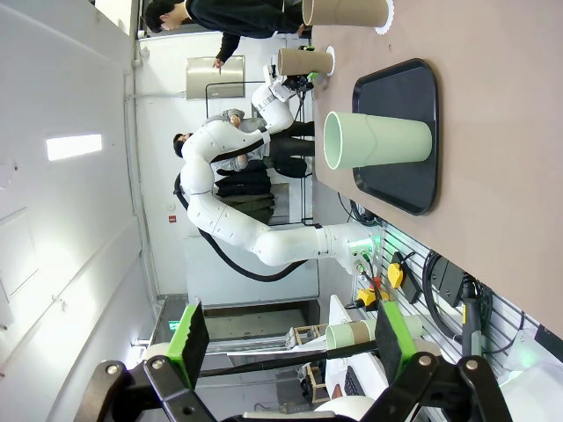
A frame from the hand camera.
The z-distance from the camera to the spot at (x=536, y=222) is 0.9 feet.
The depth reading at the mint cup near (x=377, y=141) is 1.4 feet.
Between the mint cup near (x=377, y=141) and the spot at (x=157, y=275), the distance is 16.8 feet.
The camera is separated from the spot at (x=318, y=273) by 15.3 feet.
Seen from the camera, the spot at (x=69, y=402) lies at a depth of 6.7 feet.
